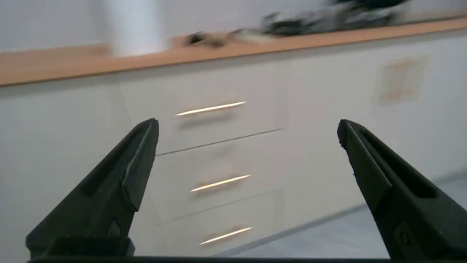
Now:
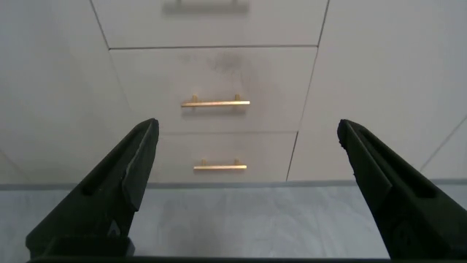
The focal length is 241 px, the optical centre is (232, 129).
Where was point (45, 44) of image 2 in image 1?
[86, 166]
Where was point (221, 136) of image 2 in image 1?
[222, 208]
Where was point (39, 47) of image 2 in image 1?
[81, 169]
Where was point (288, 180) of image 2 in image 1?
[276, 232]
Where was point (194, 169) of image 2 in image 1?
[199, 245]
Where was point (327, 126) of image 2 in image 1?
[296, 179]
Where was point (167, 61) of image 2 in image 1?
[182, 159]
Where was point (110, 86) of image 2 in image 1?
hidden
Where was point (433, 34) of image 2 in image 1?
[341, 111]
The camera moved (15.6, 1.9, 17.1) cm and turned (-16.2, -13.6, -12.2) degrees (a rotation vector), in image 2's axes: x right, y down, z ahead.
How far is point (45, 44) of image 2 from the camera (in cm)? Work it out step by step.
Match in image 1: (86, 166)
Lens distortion: small
With the camera's turn undone = (86, 166) rotated by (16.2, 13.6, 12.2) degrees = (157, 74)
Shift in x = 157 − 45 = 112 px
Pixels from centre = 157 − 232 = -75 px
Depth = (focal length × move right − pixels from centre × move ahead) ÷ shift = (241 × 15.6 − (-75) × 17.1) ÷ 112 = (3759.6 − (-1282.5)) ÷ 112 = 5042.1 ÷ 112 = 45.0 cm
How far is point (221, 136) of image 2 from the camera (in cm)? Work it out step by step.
Match in image 1: (222, 208)
Lens distortion: small
With the camera's turn undone = (222, 208) rotated by (16.2, 13.6, 12.2) degrees = (270, 140)
Shift in x = 270 − 221 = 49 px
Pixels from centre = 270 − 232 = 38 px
Depth = (focal length × move right − pixels from centre × move ahead) ÷ shift = (241 × 15.6 − 38 × 17.1) ÷ 49 = (3759.6 − 649.8) ÷ 49 = 3109.8 ÷ 49 = 63.5 cm
